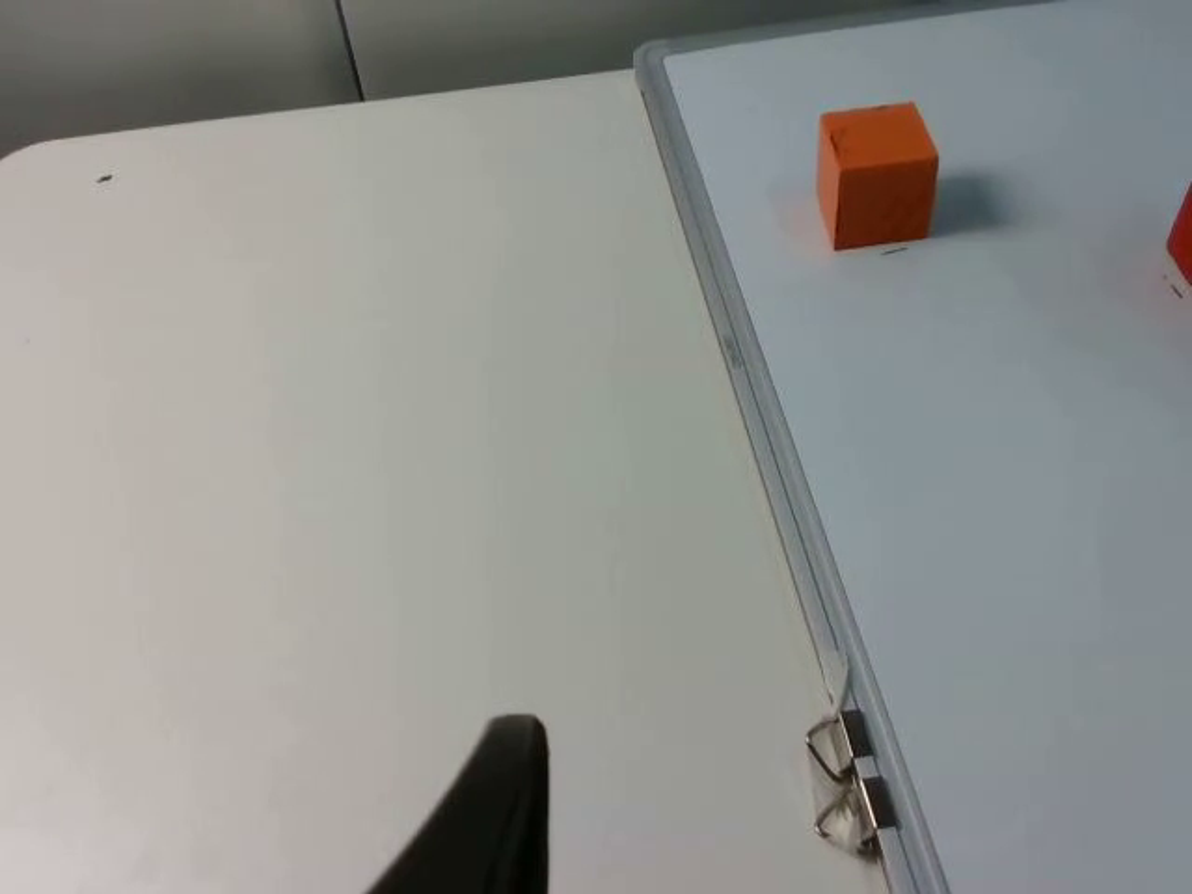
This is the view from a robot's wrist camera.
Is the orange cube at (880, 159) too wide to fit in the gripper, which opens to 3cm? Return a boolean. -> true
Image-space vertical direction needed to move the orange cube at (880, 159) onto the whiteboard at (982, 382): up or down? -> down
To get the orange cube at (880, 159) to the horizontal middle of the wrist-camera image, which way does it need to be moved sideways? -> left
